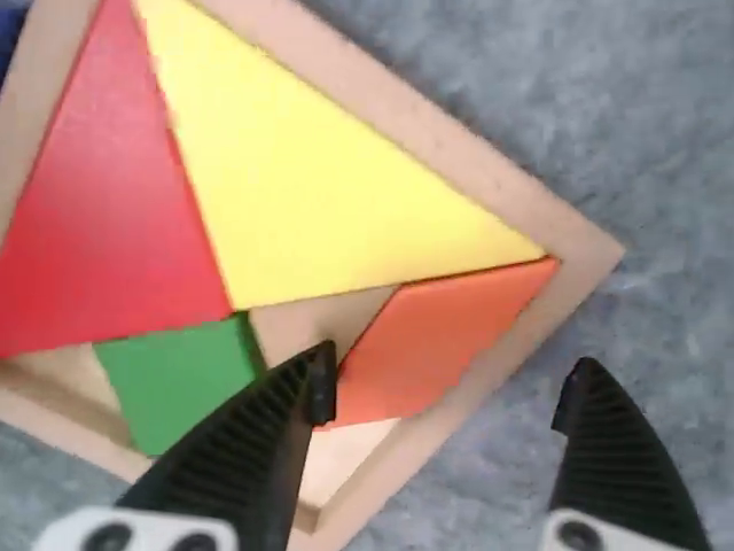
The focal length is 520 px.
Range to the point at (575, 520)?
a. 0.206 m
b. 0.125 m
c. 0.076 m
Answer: c
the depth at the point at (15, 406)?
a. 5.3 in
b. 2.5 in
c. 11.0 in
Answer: a
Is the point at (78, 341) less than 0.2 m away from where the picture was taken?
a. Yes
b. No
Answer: a
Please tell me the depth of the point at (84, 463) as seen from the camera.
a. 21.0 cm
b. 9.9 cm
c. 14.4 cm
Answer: c
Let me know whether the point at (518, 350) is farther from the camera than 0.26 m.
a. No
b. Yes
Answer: a
